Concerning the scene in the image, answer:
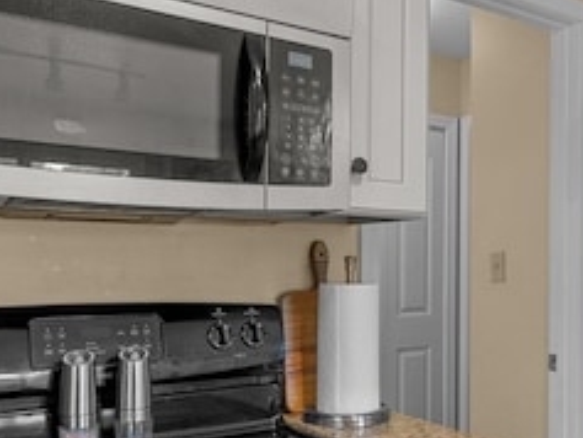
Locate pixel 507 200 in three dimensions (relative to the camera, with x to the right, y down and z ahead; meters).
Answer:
(0.89, -0.08, 3.05)

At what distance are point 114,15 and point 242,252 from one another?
68 centimetres

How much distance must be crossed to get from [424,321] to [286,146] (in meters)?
2.75

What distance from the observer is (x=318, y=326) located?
1744mm

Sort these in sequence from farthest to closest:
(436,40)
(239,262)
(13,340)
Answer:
(436,40) → (239,262) → (13,340)

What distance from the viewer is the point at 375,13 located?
1677 millimetres

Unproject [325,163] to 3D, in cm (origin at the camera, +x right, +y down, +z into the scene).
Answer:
(8, -11, 153)

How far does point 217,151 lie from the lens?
143cm

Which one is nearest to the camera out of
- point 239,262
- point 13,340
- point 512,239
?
point 13,340

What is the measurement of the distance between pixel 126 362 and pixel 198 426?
23 centimetres

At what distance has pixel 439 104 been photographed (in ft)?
14.0

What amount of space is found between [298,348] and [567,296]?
112 cm

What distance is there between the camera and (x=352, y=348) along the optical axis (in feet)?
5.48

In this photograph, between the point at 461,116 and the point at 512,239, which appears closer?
the point at 512,239

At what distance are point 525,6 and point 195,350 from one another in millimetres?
1513

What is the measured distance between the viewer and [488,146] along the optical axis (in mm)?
3167

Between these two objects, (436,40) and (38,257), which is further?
(436,40)

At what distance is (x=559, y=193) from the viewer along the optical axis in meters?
2.56

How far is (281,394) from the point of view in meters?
1.78

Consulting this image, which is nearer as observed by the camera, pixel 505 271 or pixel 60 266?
pixel 60 266

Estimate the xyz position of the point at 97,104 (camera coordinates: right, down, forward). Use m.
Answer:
(-0.30, -0.18, 1.35)

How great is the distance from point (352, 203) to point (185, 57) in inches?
17.6

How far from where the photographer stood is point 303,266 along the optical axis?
195cm
